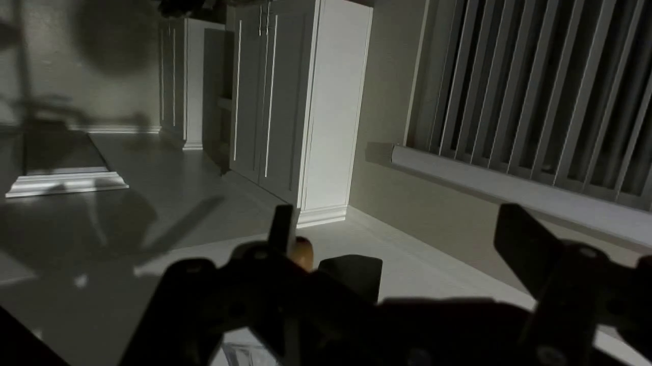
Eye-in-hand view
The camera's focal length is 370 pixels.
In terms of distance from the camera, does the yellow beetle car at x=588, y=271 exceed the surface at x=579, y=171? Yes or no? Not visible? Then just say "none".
none

